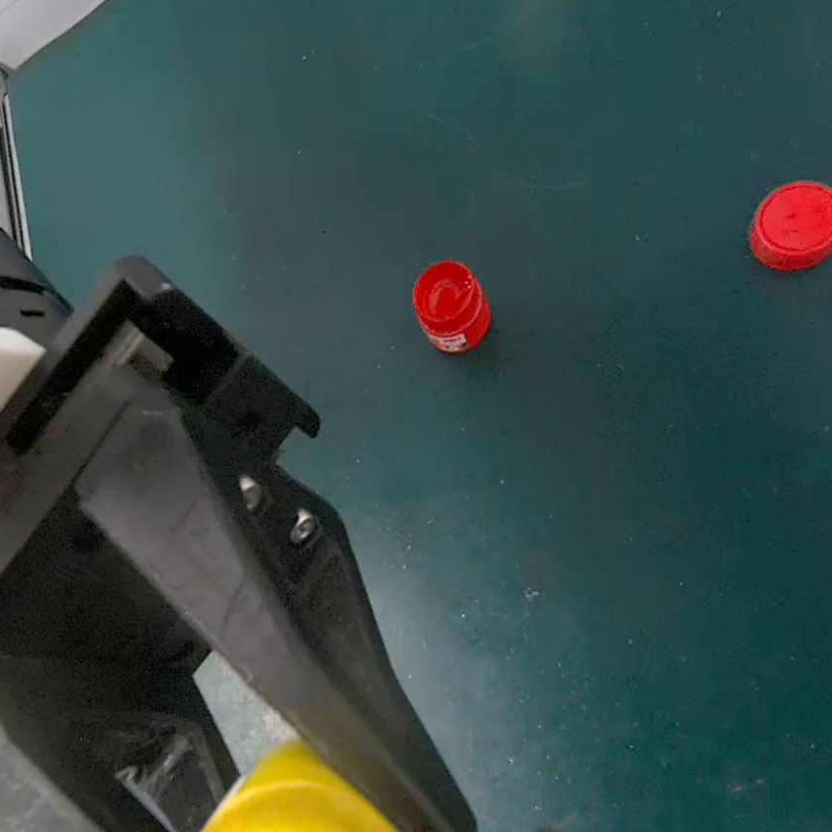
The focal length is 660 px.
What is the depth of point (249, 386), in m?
0.14
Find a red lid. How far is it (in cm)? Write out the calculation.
Pixel: (798, 224)
Edge pixels: (797, 182), (797, 269)
Size in the image = 269 - 182 = 87 px
True size: about 3.6 cm
Distance from the camera = focal length * true size / size in the image = 660 * 3.6 / 87 = 27.3 cm
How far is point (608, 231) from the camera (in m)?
0.33
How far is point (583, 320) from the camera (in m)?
0.33
